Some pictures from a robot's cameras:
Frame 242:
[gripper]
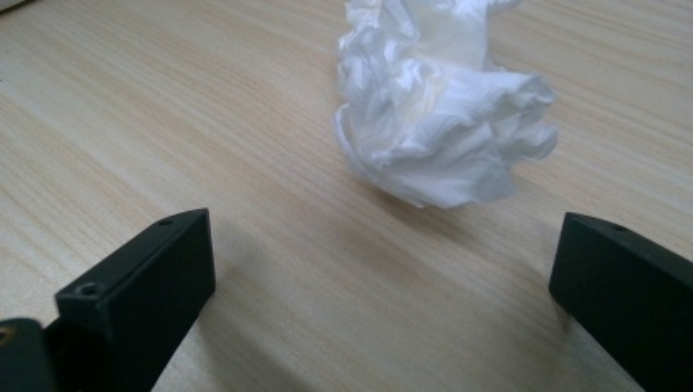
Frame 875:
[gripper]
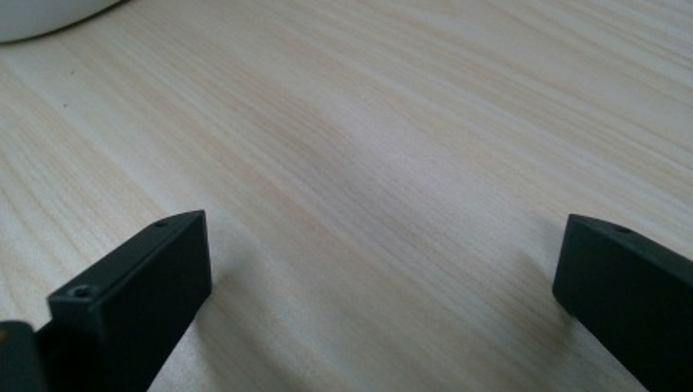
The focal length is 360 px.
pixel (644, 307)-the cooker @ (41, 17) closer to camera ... pixel (644, 307)
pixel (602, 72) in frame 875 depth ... 0.132 metres
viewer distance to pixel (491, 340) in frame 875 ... 0.092 metres
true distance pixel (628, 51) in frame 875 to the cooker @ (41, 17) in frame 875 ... 0.224 metres
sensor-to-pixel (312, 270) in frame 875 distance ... 0.100 metres
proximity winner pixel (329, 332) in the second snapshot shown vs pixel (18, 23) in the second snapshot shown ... pixel (329, 332) in the second snapshot shown
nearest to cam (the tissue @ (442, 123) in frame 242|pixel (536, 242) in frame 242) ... the tissue @ (442, 123) in frame 242
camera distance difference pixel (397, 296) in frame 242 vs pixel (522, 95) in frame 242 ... 0.024 metres
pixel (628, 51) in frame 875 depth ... 0.137 metres
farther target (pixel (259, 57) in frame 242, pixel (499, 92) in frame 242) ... pixel (259, 57) in frame 242
